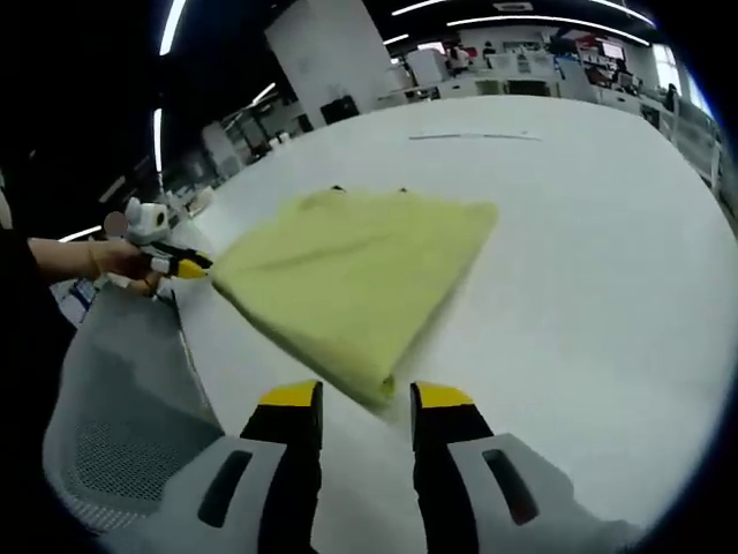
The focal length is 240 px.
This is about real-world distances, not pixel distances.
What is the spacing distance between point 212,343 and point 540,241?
34.9 centimetres

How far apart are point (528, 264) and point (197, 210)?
1528 millimetres

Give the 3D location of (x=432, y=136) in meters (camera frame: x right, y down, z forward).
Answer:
(0.141, -0.294, 0.440)

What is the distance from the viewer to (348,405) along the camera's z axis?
13.9 centimetres

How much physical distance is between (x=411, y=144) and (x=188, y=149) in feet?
18.726

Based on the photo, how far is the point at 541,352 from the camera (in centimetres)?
11.3

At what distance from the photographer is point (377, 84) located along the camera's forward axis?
7.940ft

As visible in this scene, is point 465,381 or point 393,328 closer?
point 465,381

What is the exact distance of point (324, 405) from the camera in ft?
0.472

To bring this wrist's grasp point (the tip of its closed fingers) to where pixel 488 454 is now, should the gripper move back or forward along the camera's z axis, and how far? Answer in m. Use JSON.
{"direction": "back", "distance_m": 0.076}

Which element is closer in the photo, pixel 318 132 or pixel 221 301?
pixel 221 301

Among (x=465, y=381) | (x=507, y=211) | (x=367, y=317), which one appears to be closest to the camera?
(x=465, y=381)

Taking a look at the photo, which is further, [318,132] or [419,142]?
[318,132]

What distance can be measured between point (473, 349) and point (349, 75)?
3224mm

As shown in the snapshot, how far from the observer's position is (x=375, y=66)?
90.32 inches

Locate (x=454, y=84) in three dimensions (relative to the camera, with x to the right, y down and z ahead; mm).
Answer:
(813, -1752, 1613)

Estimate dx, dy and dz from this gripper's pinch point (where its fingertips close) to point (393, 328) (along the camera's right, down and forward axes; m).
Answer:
(0.008, -0.020, 0.038)

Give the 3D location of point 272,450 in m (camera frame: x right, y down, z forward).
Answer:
(-0.028, 0.052, 0.055)

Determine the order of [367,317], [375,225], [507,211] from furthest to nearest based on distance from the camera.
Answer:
[375,225], [507,211], [367,317]

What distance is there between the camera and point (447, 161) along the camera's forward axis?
0.330m

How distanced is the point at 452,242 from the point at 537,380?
13.2cm

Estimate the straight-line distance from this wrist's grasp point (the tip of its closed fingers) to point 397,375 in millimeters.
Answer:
15

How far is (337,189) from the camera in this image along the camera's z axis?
0.359 m

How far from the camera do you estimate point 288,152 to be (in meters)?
1.025

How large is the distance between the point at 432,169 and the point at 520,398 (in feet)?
1.040

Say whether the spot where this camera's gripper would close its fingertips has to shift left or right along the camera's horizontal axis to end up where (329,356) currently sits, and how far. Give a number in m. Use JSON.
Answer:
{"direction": "left", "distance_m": 0.038}

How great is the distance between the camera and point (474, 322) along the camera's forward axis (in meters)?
0.147
